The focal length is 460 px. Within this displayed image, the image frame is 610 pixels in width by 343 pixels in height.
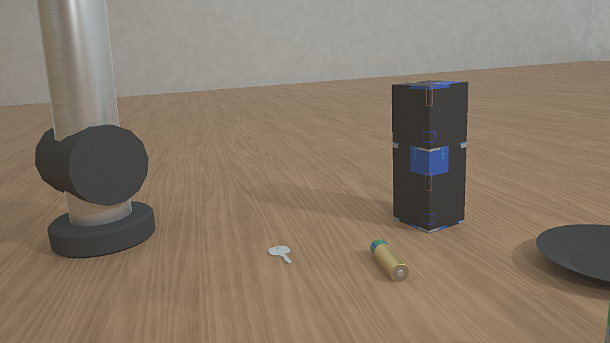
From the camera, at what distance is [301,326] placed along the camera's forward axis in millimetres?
419

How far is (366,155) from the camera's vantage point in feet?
3.525

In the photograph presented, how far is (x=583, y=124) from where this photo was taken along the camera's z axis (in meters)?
1.288

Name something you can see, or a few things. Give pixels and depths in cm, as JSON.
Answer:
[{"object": "key", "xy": [280, 252], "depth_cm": 57.0}, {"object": "box", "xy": [429, 153], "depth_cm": 57.9}, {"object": "battery", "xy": [389, 260], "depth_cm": 49.5}]

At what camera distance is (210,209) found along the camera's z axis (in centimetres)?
76.1

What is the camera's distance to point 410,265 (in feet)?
1.713

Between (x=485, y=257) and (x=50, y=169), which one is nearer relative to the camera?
(x=485, y=257)

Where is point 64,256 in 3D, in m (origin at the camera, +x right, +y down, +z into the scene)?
(-0.316, 0.111, 0.600)

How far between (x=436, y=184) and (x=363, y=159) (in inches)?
17.51

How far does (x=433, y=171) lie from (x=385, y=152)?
1.655 ft

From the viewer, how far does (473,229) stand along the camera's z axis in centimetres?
61.1

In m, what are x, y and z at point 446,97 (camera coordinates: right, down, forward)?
(0.179, -0.093, 0.576)

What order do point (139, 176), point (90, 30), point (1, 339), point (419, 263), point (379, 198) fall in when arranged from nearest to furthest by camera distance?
point (1, 339) < point (419, 263) < point (90, 30) < point (139, 176) < point (379, 198)

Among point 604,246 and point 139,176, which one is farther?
point 139,176

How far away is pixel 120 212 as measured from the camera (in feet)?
2.072

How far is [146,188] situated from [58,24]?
16.25 inches

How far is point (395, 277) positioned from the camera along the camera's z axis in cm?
48.5

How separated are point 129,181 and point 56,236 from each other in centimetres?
11.4
